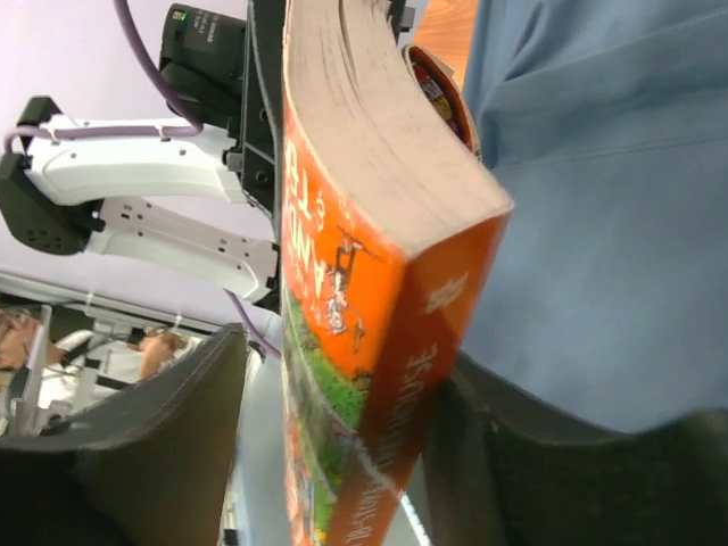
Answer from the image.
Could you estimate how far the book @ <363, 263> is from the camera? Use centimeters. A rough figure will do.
8 centimeters
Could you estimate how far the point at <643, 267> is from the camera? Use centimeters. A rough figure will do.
28 centimeters
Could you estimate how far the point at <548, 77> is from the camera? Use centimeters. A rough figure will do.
29 centimeters
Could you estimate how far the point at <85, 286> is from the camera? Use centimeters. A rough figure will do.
82 centimeters
